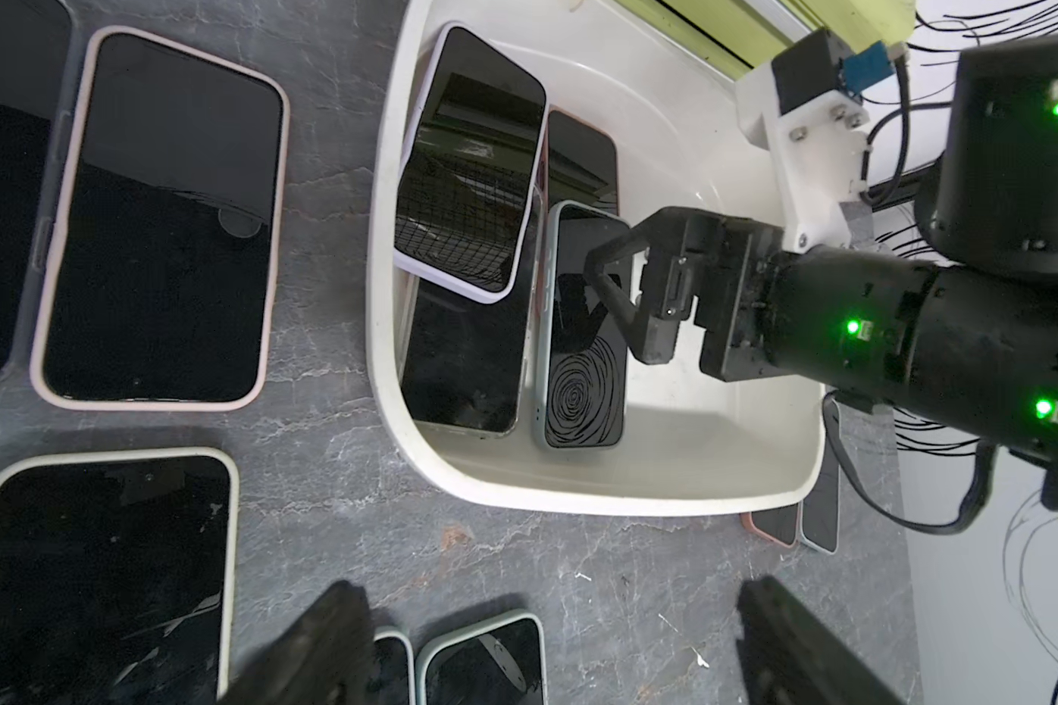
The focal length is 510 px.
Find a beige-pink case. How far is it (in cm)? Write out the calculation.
Pixel: (159, 213)
Edges: (144, 410), (186, 45)
Size in the image = sqrt((186 - 144)**2 + (410 - 45)**2) = 367 px
Real size ~ 15.3 cm
Depth = focal length * real size / size in the image = 510 * 15.3 / 367 = 21.3 cm
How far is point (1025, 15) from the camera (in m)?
0.51
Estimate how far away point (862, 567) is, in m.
0.55
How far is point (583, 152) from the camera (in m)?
0.37
